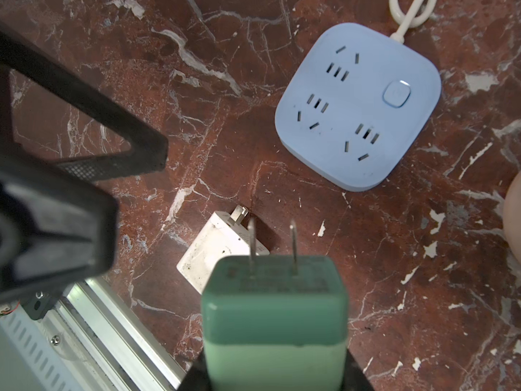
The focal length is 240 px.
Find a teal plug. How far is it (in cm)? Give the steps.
Pixel: (274, 302)
Edge pixels: (202, 324), (347, 324)
Size in the image = 347 − 202 = 145 px
Actual size ≈ 3.9 cm
Depth = focal length × actual size / size in the image = 240 × 3.9 / 145 = 6.5 cm
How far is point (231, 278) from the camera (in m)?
0.071
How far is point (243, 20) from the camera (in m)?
0.233
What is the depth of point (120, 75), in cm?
26.6
